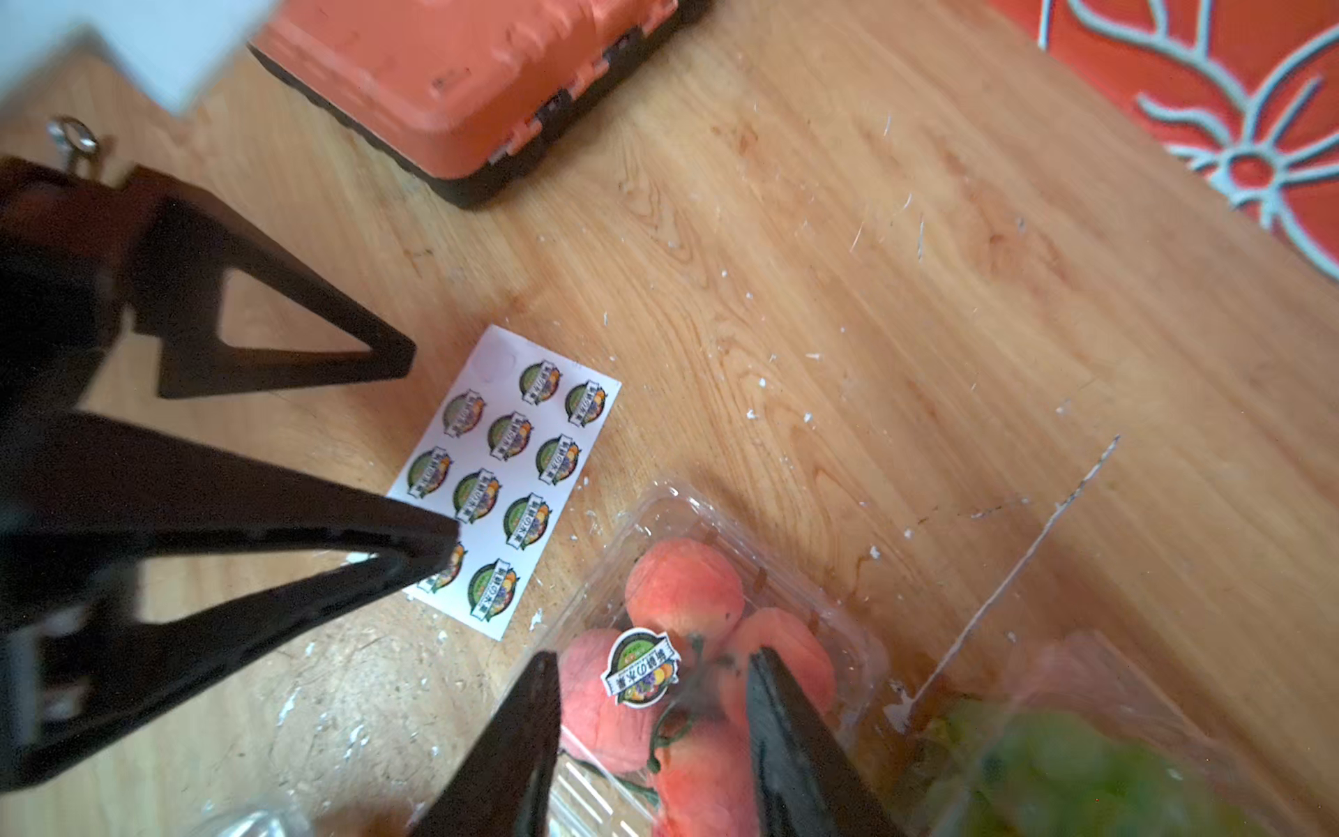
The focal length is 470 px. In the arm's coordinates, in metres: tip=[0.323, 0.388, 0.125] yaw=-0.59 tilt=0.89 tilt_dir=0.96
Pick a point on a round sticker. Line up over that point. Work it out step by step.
Round sticker: at (642, 667)
Where the gripper would land: (651, 660)
Gap right in the picture ≈ -0.002 m
Gap up in the picture ≈ -0.002 m
Picture right, in the arm's axes = (cos(yaw), sin(yaw)) = (cos(-0.59), sin(-0.59)) = (0.831, -0.556)
Picture up, in the arm's axes = (-sin(yaw), cos(yaw)) = (0.556, 0.831)
Move = gap right × picture right + gap up × picture up = -0.002 × (0.831, -0.556) + (-0.002) × (0.556, 0.831) = (-0.003, -0.001) m
Target = tip + move = (0.323, 0.388) + (-0.003, -0.001) = (0.320, 0.387) m
Length of the move = √((-0.003)² + (-0.001)²) = 0.003 m
Lined up already (within 0.02 m)? 0.003 < 0.02, so yes
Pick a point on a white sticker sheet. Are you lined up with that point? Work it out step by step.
White sticker sheet: at (508, 471)
Where the gripper would land: (651, 660)
Gap right in the picture ≈ -0.068 m
Gap up in the picture ≈ 0.073 m
Picture right, in the arm's axes = (cos(yaw), sin(yaw)) = (cos(-0.59), sin(-0.59)) = (0.831, -0.556)
Picture up, in the arm's axes = (-sin(yaw), cos(yaw)) = (0.556, 0.831)
Move = gap right × picture right + gap up × picture up = -0.068 × (0.831, -0.556) + 0.073 × (0.556, 0.831) = (-0.016, 0.098) m
Target = tip + move = (0.323, 0.388) + (-0.016, 0.098) = (0.307, 0.486) m
Length of the move = √((-0.016)² + 0.098²) = 0.099 m
Lined up (within 0.02 m)? 0.099 ≥ 0.02, so no
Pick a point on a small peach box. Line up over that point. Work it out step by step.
Small peach box: at (696, 602)
Where the gripper would land: (651, 660)
Gap right in the picture ≈ 0.016 m
Gap up in the picture ≈ 0.018 m
Picture right, in the arm's axes = (cos(yaw), sin(yaw)) = (cos(-0.59), sin(-0.59)) = (0.831, -0.556)
Picture up, in the arm's axes = (-sin(yaw), cos(yaw)) = (0.556, 0.831)
Move = gap right × picture right + gap up × picture up = 0.016 × (0.831, -0.556) + 0.018 × (0.556, 0.831) = (0.023, 0.006) m
Target = tip + move = (0.323, 0.388) + (0.023, 0.006) = (0.346, 0.394) m
Length of the move = √(0.023² + 0.006²) = 0.024 m
Lined up already (within 0.02 m)? 0.024 ≥ 0.02, so no
